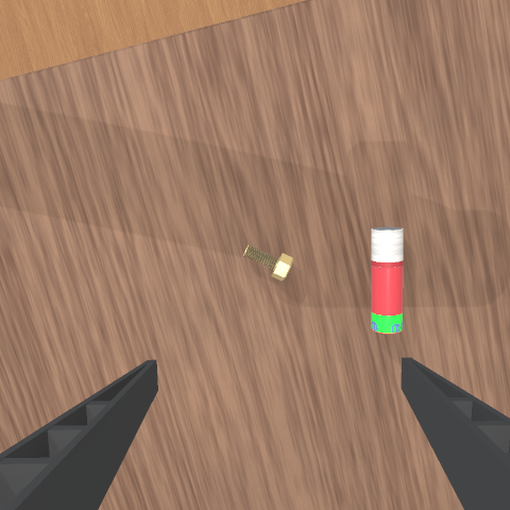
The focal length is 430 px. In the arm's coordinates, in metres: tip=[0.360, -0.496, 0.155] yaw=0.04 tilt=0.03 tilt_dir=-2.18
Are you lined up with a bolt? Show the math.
Bolt: pixel (271, 261)
Spot straight below the gripper: (283, 260)
Offset right in the picture ≈ -0.008 m
Offset up in the picture ≈ -0.002 m
Picture right, in the arm's axes = (cos(yaw), sin(yaw)) = (cos(0.04), sin(0.04)) = (0.999, 0.040)
Picture up, in the arm's axes = (-sin(yaw), cos(yaw)) = (-0.040, 0.999)
Move = offset right * picture right + offset up * picture up = -0.008 * (0.999, 0.040) + (-0.002) * (-0.040, 0.999) = (-0.008, -0.002) m
Target = tip + move = (0.360, -0.496) + (-0.008, -0.002) = (0.352, -0.498) m
Distance to move = sqrt((-0.008)^2 + (-0.002)^2) = 0.008 m
Lined up (within 0.02 m)? 0.008 < 0.02, so yes
